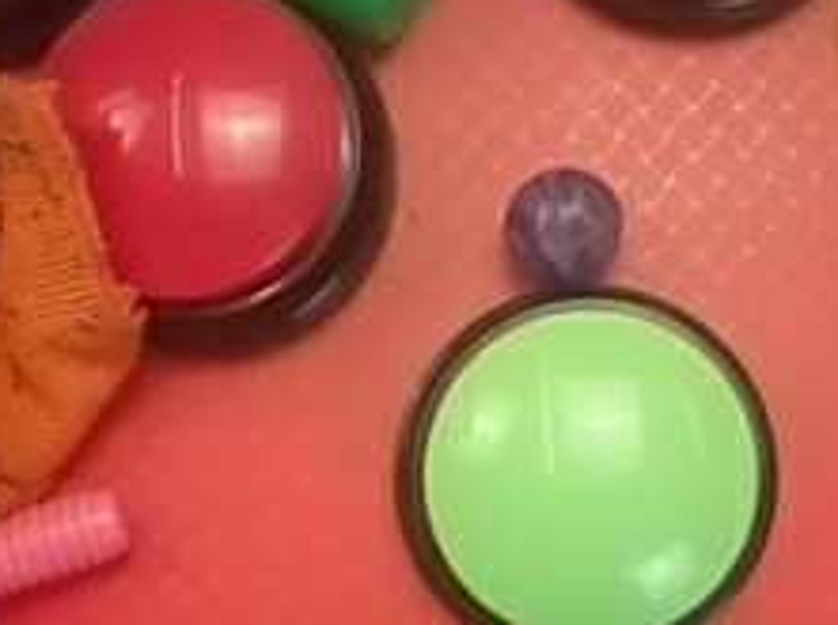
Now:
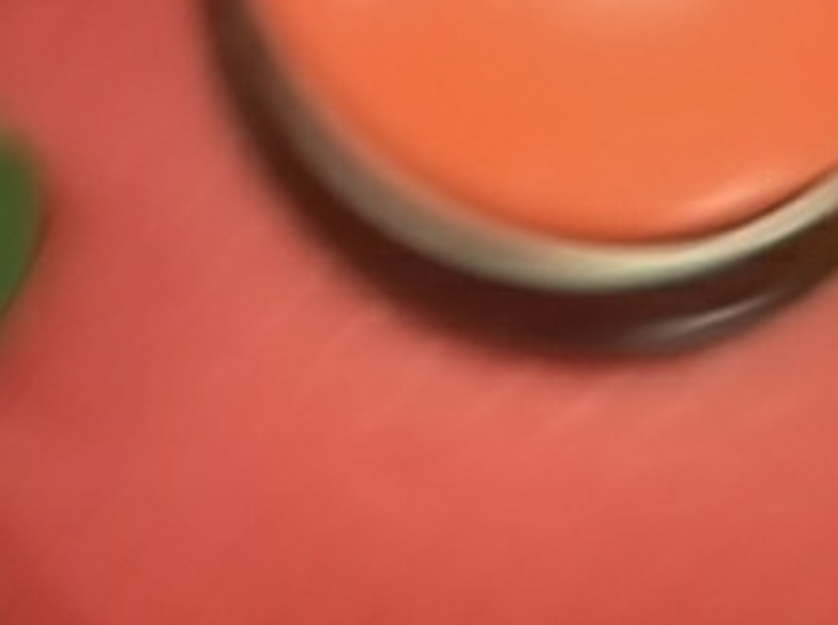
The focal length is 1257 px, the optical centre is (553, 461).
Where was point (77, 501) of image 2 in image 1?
[447, 109]
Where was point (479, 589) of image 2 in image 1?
[637, 148]
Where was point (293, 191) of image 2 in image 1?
out of view
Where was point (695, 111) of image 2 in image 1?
out of view
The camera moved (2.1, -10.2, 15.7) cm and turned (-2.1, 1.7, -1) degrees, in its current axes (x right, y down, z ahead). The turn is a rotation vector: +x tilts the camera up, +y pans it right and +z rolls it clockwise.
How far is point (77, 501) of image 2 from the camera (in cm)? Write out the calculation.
Match in image 1: (447, 109)
Lens distortion: small
Corrected for the turn = (447, 109) rotated by (2.1, -1.7, 1) degrees = (415, 56)
Parallax in y = 56 − 501 = -445 px
Pixels from centre = 56 − 461 = -405 px
Depth = (focal length × move down − pixels from centre × move ahead) ÷ parallax = (1257 × (-10.2) − (-405) × 15.7) ÷ (-445) = (-12821.4 − (-6358.5)) ÷ (-445) = -6462.9 ÷ (-445) = 14.5 cm
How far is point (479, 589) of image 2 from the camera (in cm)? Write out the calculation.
Match in image 1: (637, 148)
Lens distortion: small
Corrected for the turn = (637, 148) rotated by (2.1, -1.7, 1) degrees = (606, 100)
Parallax in y = 100 − 589 = -489 px
Pixels from centre = 100 − 461 = -361 px
Depth = (focal length × move down − pixels from centre × move ahead) ÷ parallax = (1257 × (-10.2) − (-361) × 15.7) ÷ (-489) = (-12821.4 − (-5667.7)) ÷ (-489) = -7153.7 ÷ (-489) = 14.6 cm
